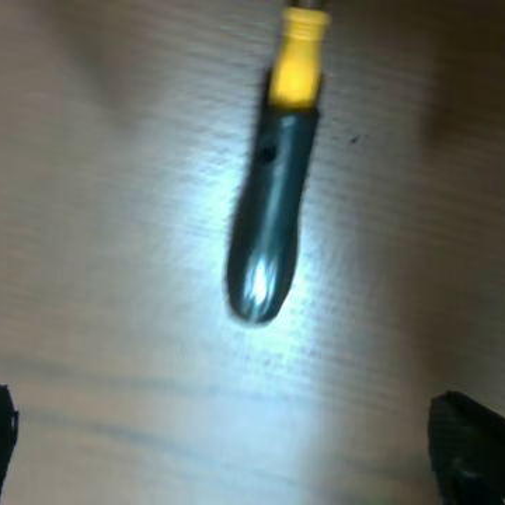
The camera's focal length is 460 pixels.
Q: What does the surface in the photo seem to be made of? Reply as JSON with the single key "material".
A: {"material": "wood or wood-look laminate"}
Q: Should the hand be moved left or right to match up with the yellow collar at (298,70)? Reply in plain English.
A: The yellow collar at (298,70) lies to the gripper's right.
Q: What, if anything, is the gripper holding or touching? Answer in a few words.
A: Nothing, as far as can be seen
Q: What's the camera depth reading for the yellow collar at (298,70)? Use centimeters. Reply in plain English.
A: The distance between the camera and the yellow collar at (298,70) comes out to 11.9 cm.
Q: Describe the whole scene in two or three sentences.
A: A tool-like handle, black with a yellow section near the top of the view, lies on a brownish surface with a wood-like grain. A bright glare reflects off the surface around the handle, and the image is somewhat blurry. Dark shapes, probably parts of the gripper, show at the lower left and right edges.
